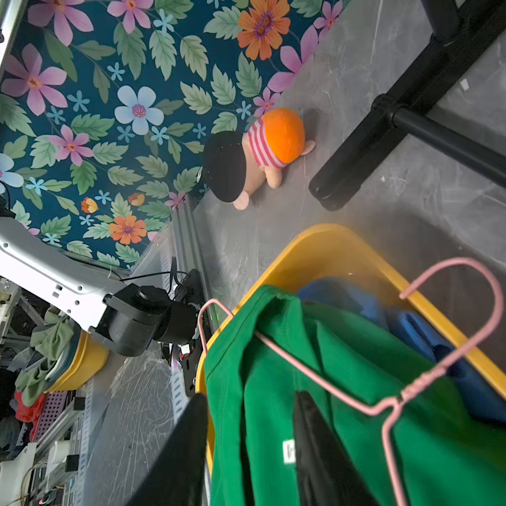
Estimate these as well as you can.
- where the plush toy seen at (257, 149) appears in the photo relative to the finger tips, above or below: above
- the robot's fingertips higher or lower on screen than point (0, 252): lower
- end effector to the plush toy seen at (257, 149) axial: 37.7 cm
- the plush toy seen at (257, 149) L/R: right
